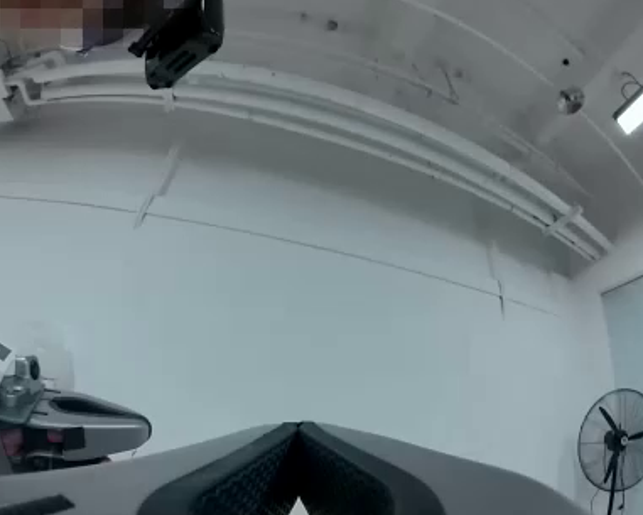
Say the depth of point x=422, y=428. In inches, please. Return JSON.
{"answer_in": 42.4}
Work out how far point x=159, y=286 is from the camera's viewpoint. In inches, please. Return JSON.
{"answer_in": 43.1}
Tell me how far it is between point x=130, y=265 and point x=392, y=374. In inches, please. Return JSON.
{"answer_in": 56.5}
